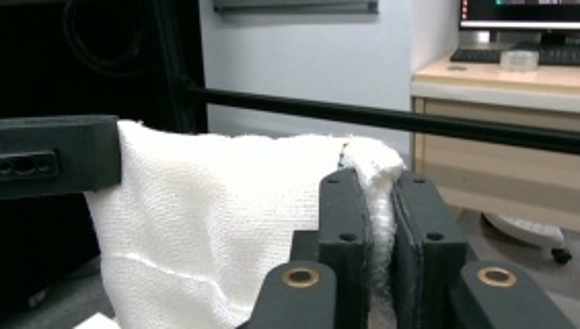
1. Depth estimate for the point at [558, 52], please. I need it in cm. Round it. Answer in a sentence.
The point at [558, 52] has a depth from the camera of 131 cm.
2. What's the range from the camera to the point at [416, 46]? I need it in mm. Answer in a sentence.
The z-distance from the camera to the point at [416, 46] is 1288 mm.
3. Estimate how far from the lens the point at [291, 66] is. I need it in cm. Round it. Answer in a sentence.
The depth of the point at [291, 66] is 153 cm.
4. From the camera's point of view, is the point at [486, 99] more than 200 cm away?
nope
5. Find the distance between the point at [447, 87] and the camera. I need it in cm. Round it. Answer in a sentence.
Looking through the camera, the point at [447, 87] is about 122 cm away.
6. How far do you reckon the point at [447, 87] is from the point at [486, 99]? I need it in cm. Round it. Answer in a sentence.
The direct distance between the point at [447, 87] and the point at [486, 99] works out to 11 cm.
